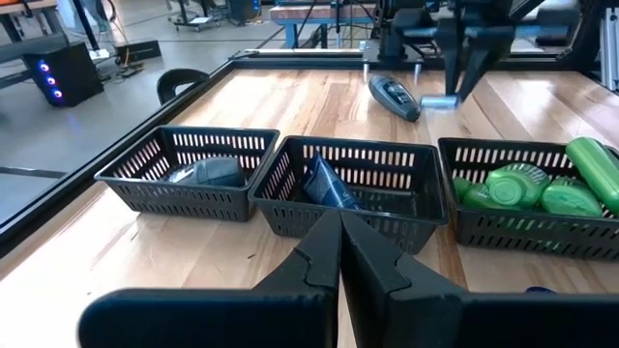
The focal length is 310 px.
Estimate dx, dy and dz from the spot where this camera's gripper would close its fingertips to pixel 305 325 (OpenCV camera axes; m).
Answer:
(-0.011, -0.002, -0.075)

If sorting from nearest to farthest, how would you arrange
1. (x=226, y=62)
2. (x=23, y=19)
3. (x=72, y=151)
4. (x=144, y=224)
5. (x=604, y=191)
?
(x=604, y=191), (x=144, y=224), (x=226, y=62), (x=72, y=151), (x=23, y=19)

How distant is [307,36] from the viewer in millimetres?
2549

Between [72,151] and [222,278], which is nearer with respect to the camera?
[222,278]

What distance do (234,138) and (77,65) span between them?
3.945m

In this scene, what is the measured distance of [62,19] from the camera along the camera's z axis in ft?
14.971

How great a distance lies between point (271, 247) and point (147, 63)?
17.181ft

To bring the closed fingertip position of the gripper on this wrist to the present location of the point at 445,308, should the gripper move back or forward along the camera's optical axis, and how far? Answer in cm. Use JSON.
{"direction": "back", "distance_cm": 7.0}

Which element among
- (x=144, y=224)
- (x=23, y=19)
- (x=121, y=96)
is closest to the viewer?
(x=144, y=224)

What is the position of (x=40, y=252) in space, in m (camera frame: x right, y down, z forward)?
(-0.257, 0.072, 0.293)

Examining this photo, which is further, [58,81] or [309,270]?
[58,81]

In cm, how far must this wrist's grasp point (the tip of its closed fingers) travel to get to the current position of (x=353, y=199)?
18.0

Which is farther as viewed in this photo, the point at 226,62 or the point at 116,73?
the point at 116,73

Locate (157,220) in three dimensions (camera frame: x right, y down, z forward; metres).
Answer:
(-0.160, 0.045, 0.324)

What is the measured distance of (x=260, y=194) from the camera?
28.0cm

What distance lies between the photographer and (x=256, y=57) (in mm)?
807

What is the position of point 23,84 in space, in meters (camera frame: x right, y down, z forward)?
(-3.717, -1.198, 4.005)

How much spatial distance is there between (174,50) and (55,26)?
151.3 centimetres

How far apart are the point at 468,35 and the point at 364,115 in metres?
0.195

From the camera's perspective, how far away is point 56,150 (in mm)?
2515

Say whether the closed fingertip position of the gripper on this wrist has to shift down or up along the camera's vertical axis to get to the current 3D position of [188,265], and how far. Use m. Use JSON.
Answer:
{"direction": "down", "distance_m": 0.058}

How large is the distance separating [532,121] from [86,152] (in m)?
2.902

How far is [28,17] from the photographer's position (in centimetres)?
395.9

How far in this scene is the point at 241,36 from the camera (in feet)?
17.520

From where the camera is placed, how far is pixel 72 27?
469.6 centimetres

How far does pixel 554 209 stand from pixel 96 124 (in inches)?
136.55

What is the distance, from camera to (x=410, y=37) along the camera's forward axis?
1.325 ft
